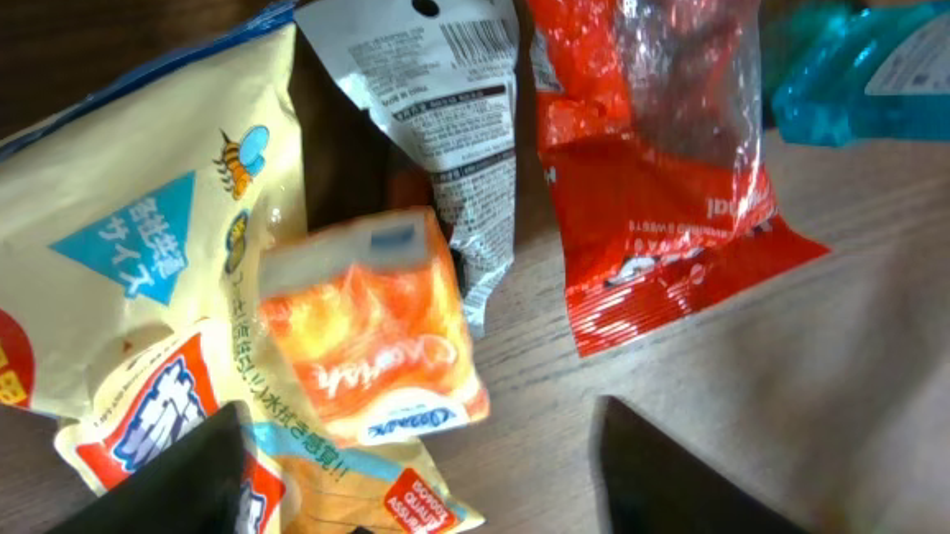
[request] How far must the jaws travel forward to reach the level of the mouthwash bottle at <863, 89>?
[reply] ~14.1 centimetres
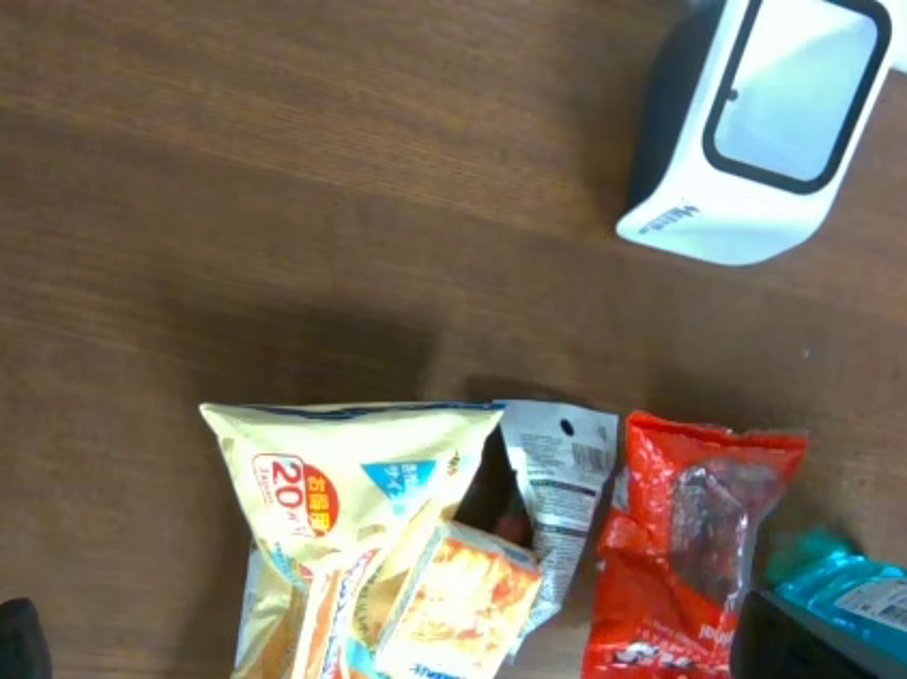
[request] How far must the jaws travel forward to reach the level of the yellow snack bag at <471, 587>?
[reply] ~16.6 centimetres
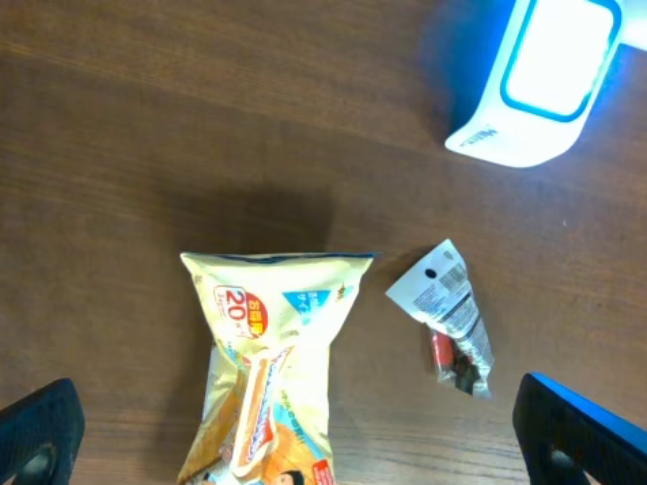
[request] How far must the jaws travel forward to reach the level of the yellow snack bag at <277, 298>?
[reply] ~17.1 centimetres
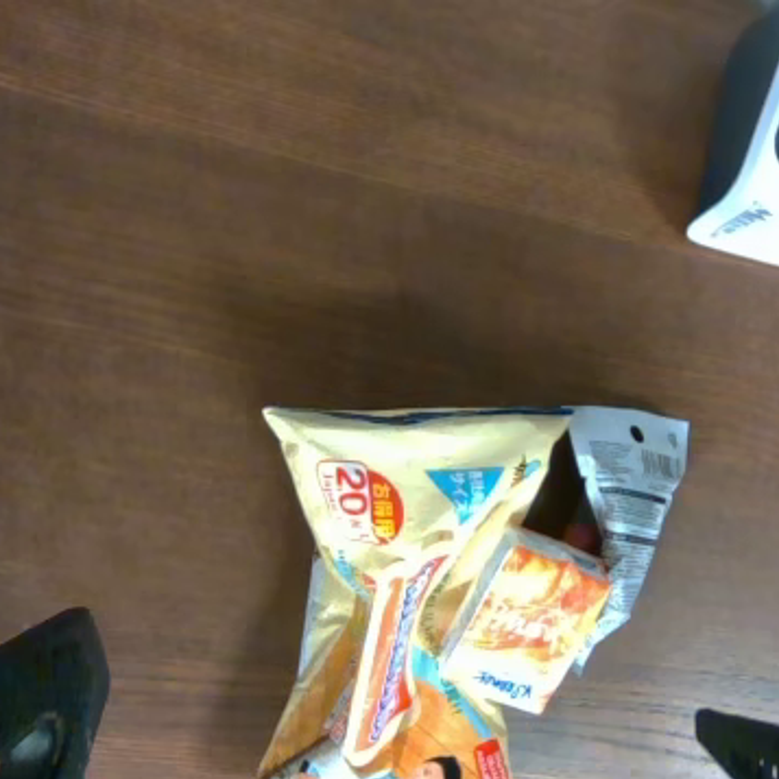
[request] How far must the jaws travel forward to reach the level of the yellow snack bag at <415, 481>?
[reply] ~17.0 centimetres
